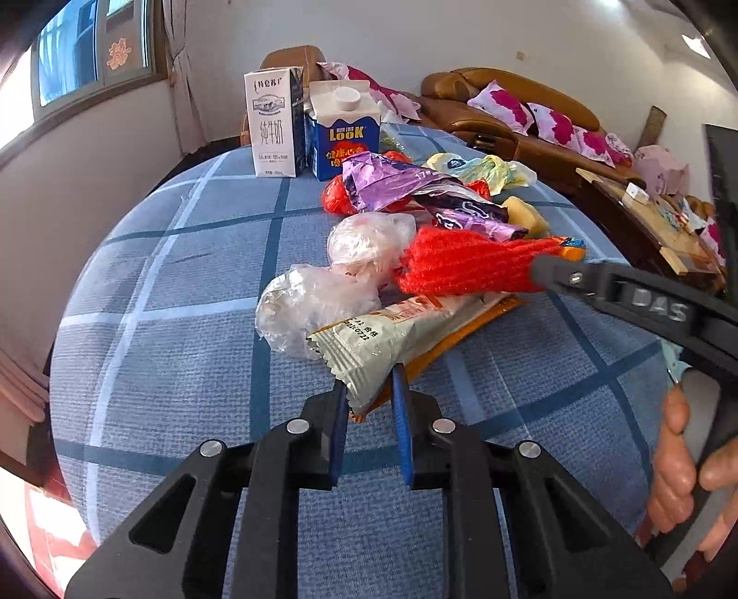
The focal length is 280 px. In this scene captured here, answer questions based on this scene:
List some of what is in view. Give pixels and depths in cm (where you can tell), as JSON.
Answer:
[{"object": "blue checked table", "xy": [184, 277], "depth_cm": 18.4}, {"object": "red foam net", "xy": [461, 267]}, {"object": "beige snack wrapper", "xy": [392, 331], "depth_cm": 12.0}]

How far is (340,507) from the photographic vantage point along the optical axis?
9.8 cm

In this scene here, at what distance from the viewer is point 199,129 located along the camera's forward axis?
1710 mm

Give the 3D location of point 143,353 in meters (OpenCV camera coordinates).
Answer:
(-0.142, 0.032, 0.136)

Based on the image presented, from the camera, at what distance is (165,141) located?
144.3 cm

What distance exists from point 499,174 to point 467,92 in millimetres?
2163

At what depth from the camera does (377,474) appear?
110 millimetres

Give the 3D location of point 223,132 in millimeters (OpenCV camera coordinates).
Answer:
(-1272, -1486, 1903)

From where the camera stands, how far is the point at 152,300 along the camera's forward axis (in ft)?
0.54

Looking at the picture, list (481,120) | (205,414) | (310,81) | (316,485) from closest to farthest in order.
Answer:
(316,485), (205,414), (310,81), (481,120)

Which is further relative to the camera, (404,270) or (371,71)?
(371,71)

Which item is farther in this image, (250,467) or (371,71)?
(371,71)

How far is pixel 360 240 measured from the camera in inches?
6.26

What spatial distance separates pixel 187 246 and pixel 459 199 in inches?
8.73

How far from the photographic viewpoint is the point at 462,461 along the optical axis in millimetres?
60

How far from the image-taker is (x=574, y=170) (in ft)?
5.21

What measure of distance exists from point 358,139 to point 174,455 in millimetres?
317

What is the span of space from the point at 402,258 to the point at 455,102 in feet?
7.10
